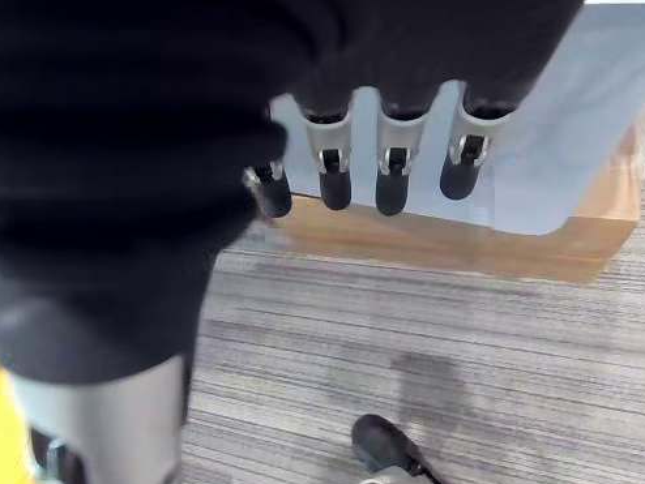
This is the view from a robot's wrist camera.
Q1. Is the spot at pixel (626, 440) less than 0.82 metres away from where the picture was taken?
A. Yes
B. No
A1. A

Q2. What distance separates the spot at pixel (460, 376) from the camera?
A. 0.31 metres
B. 0.58 metres
A2. B

Q3. Kindly provide the distance between the spot at pixel (610, 121) and the spot at pixel (448, 438).
A. 0.45 metres
B. 0.24 metres
C. 0.83 metres
A3. A

Q4. what depth is the spot at pixel (448, 438) at
A. 0.55 metres
B. 0.31 metres
C. 0.99 metres
D. 1.78 metres
A4. A

Q5. The spot at pixel (122, 468) from the spot at pixel (460, 376), distance?
A. 0.31 metres
B. 0.59 metres
A5. B

Q6. What's the additional depth of the spot at pixel (637, 106) compared with the spot at pixel (122, 468)?
A. 0.33 metres
B. 0.19 metres
A6. B

